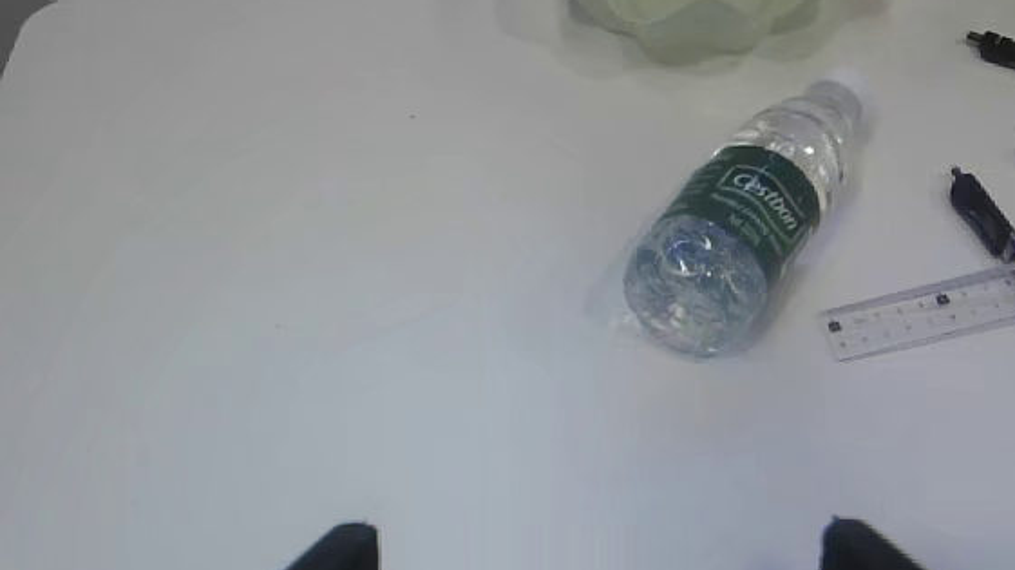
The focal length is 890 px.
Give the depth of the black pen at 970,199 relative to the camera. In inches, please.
Approx. 17.5 in.
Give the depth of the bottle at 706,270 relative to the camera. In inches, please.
Approx. 14.8 in.
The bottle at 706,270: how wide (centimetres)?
Approx. 5.7 cm.
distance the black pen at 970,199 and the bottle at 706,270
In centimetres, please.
Approx. 16.2 cm.
